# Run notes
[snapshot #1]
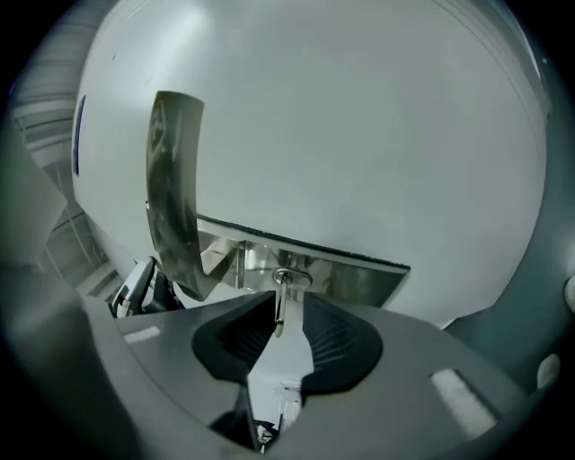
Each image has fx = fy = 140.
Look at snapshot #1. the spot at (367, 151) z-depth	9.7cm
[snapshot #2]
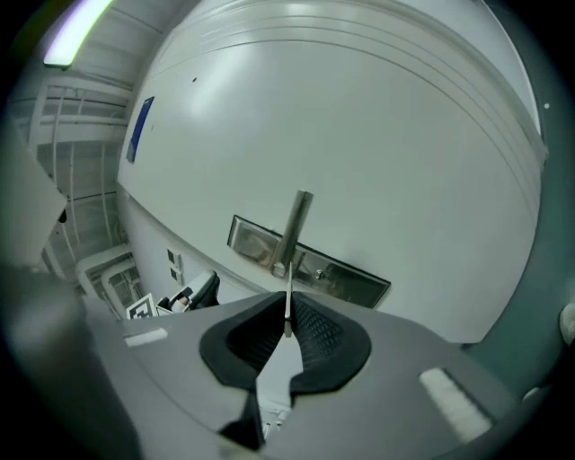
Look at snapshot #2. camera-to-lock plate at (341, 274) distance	22.8cm
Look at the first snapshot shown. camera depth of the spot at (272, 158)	10.9cm
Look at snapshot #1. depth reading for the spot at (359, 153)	9.8cm
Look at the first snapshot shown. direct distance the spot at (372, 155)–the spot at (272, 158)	8.6cm
